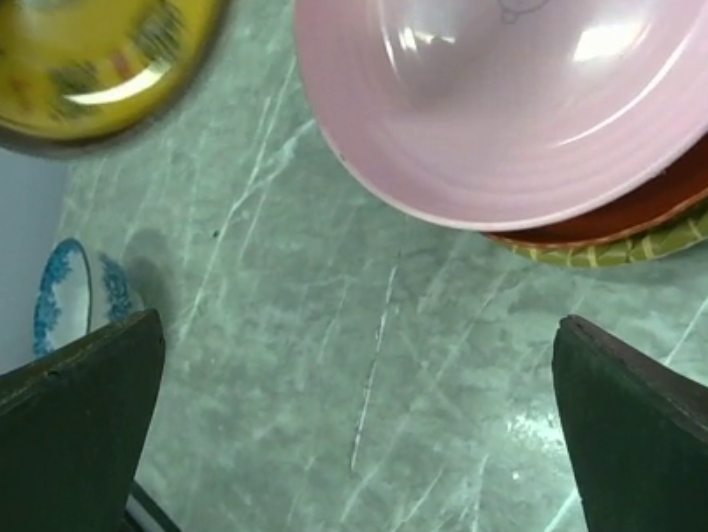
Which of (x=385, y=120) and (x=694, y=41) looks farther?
(x=385, y=120)

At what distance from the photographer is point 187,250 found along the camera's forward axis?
50.5 centimetres

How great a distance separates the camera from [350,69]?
295mm

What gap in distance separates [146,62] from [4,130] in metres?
0.06

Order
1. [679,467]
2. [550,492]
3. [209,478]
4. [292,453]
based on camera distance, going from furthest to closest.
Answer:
[209,478]
[292,453]
[550,492]
[679,467]

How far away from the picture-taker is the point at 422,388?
32.0 cm

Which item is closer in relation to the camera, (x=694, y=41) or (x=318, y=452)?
(x=694, y=41)

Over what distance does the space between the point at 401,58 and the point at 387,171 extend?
51 millimetres

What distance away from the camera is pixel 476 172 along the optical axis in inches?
10.13

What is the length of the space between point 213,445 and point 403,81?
10.89 inches

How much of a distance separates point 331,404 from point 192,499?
15.9 centimetres

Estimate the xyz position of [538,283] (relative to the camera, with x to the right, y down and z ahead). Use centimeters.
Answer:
(7.5, 0.7, 27.7)

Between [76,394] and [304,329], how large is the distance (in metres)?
0.28

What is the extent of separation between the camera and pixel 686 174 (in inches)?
7.84

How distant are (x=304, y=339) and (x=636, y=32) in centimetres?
23.9

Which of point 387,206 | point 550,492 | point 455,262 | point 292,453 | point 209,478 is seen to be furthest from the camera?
point 209,478

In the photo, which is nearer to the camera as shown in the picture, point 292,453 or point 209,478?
point 292,453

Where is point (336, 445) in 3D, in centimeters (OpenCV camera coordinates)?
(-0.9, 9.3, 36.0)

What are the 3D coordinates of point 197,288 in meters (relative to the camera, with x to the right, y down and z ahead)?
(-0.109, 0.016, 0.488)

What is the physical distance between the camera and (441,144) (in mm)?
270

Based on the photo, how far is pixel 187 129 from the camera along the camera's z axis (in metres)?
0.53

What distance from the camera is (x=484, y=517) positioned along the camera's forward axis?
0.29 metres

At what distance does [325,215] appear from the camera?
1.267 feet
